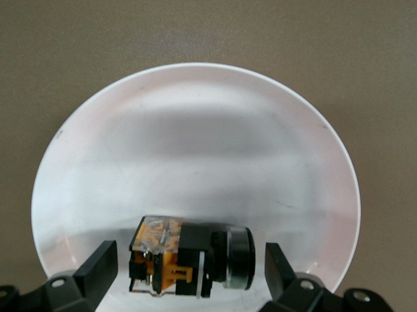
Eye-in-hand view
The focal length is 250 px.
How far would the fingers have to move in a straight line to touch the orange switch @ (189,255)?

37 mm

